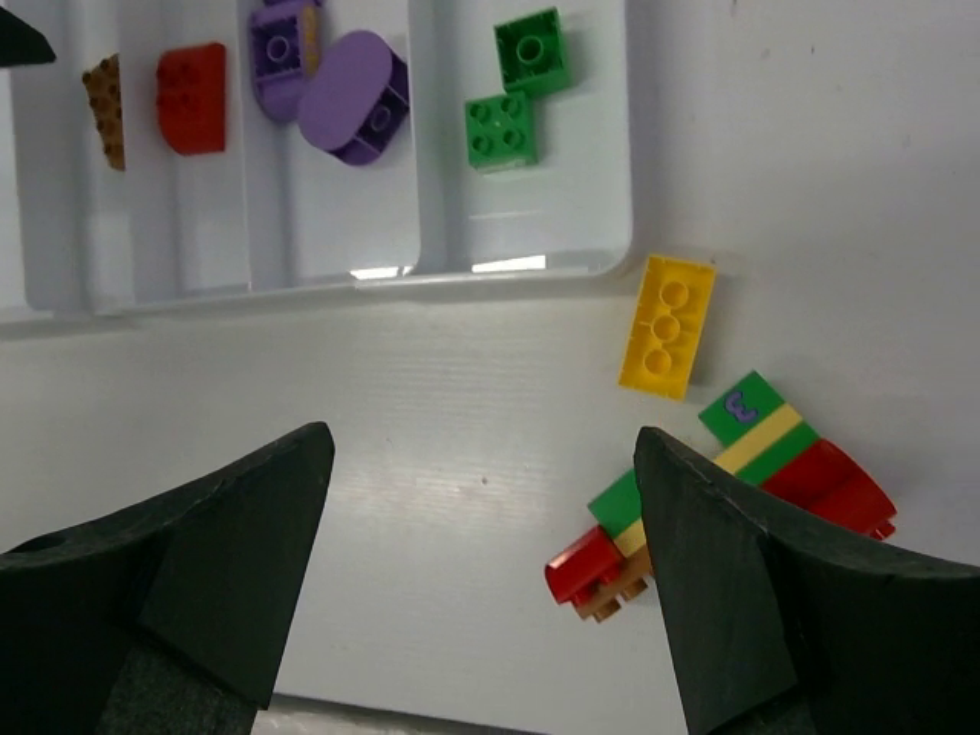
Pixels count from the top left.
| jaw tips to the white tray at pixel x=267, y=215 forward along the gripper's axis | 19.9 cm. |
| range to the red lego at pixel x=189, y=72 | 34.3 cm. |
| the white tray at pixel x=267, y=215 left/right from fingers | 12.9 cm to the left. |
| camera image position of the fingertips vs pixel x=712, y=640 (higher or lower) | Higher. |
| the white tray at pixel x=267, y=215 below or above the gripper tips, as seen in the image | Above. |
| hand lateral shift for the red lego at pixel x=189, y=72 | 17.8 cm to the left. |
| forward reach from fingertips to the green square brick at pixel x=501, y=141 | 19.0 cm. |
